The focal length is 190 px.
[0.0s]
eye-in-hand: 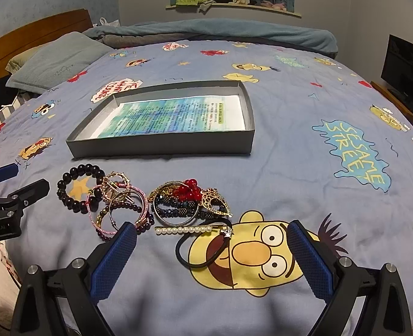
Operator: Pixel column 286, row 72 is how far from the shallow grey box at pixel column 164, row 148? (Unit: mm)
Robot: 510 millimetres.
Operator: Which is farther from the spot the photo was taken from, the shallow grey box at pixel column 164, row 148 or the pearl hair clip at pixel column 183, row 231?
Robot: The shallow grey box.
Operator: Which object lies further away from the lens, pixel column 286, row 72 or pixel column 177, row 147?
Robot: Pixel column 286, row 72.
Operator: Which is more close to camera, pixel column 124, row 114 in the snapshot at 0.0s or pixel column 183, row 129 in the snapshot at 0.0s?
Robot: Pixel column 183, row 129 in the snapshot at 0.0s.
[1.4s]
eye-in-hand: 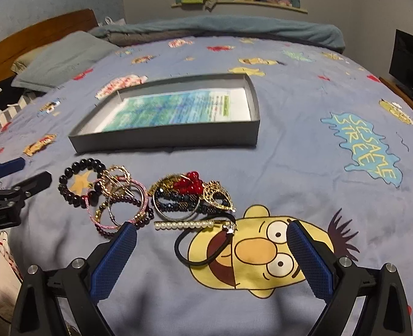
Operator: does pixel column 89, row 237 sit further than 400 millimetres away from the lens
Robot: No.
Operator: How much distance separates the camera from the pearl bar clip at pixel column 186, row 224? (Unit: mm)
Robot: 169 millimetres.
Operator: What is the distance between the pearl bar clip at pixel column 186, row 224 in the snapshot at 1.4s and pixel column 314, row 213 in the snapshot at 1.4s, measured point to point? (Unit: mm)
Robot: 125 millimetres.
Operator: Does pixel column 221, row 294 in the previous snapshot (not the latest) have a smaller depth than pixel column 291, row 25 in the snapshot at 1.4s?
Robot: Yes.
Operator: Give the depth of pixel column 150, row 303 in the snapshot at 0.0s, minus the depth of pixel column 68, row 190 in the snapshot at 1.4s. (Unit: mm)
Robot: -78 millimetres.
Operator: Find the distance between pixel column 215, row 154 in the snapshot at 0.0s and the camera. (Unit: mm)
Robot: 241 millimetres.
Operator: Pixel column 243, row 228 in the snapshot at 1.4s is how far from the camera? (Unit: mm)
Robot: 163 millimetres.
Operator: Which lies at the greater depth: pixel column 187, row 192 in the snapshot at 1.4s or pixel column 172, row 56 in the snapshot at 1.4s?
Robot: Pixel column 172, row 56 in the snapshot at 1.4s.
